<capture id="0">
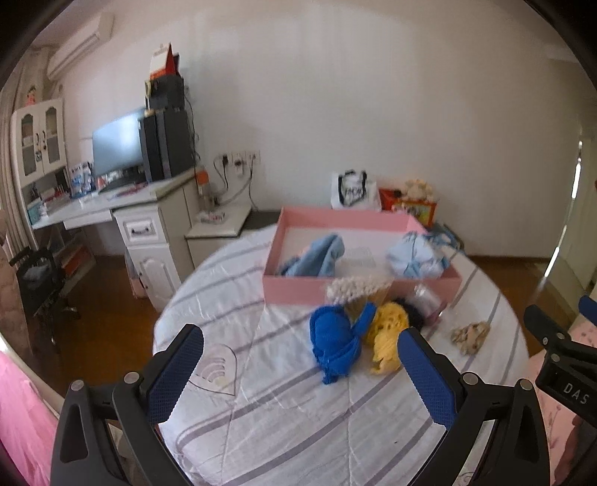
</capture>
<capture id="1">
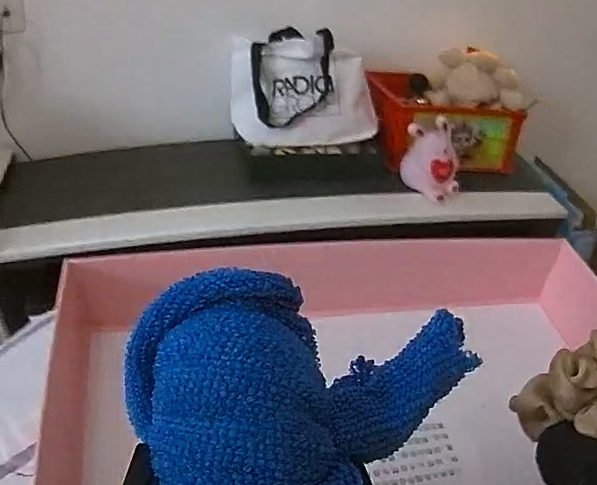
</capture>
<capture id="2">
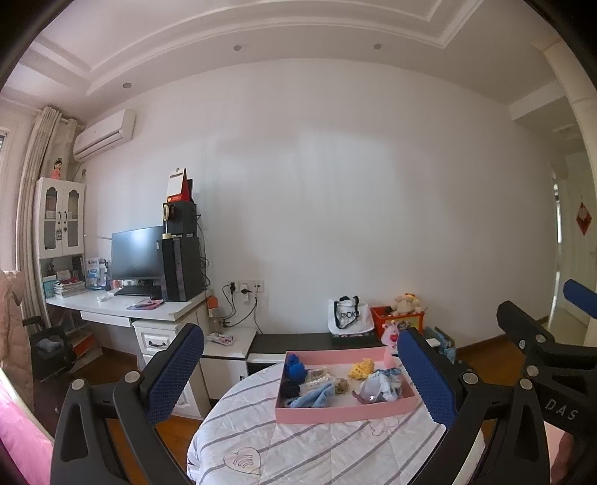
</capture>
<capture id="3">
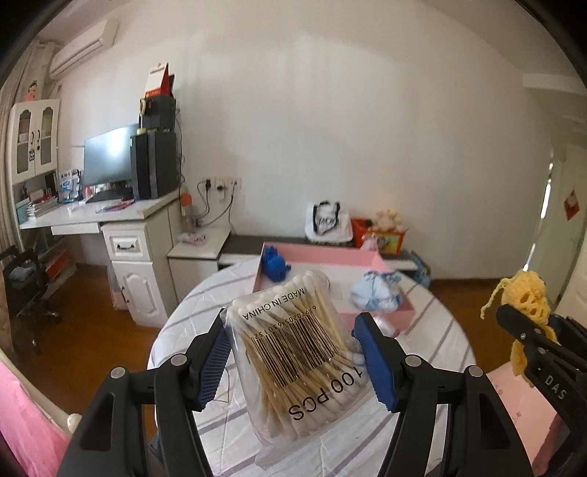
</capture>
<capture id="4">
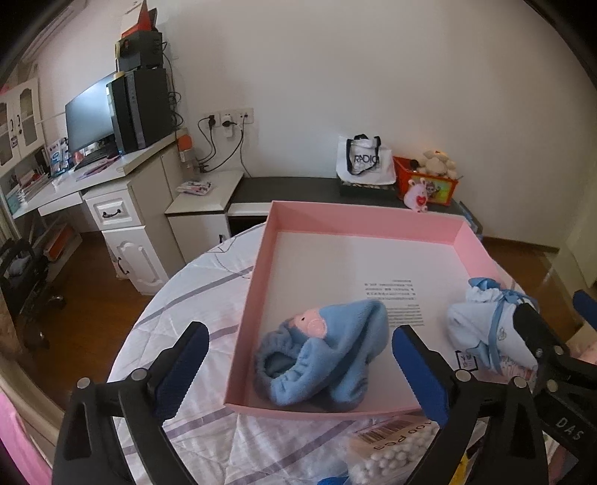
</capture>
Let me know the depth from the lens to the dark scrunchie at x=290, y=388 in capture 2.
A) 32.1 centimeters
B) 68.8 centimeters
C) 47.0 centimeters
C
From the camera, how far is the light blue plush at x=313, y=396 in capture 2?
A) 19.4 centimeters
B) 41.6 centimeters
B
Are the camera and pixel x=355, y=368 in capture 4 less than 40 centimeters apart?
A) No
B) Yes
B
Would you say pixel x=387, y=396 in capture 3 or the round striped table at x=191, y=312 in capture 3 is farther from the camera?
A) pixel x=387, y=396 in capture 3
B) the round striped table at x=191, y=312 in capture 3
B
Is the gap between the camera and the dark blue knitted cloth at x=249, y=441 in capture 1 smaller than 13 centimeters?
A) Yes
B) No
A
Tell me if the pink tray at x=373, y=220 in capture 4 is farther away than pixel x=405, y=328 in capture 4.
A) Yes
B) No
A
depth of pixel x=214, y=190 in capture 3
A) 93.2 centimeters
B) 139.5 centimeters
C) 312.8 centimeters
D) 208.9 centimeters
B
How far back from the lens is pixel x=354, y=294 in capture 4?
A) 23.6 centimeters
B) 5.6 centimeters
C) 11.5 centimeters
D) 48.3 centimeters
A
